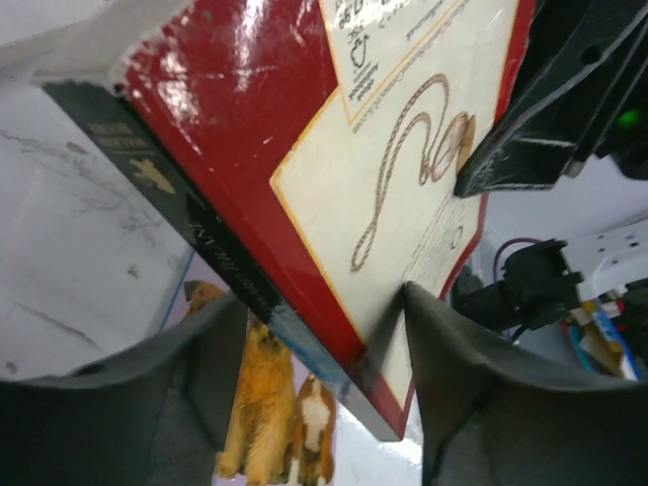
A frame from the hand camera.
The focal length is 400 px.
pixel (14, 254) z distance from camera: 9 in
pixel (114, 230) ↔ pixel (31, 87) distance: 5 in
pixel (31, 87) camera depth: 11 in
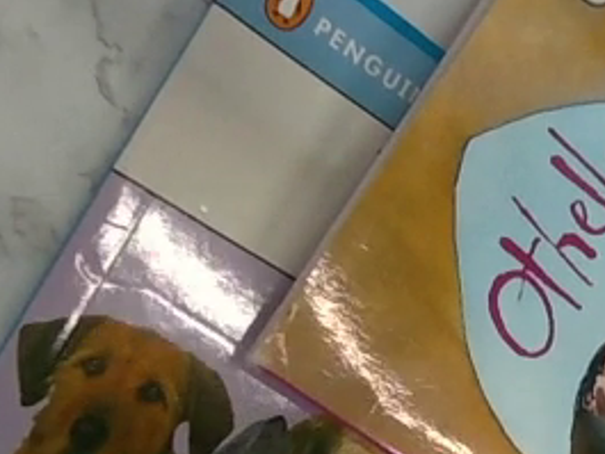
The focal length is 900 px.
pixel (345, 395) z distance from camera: 7 in
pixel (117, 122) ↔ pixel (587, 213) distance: 4 in
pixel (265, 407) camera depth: 7 in
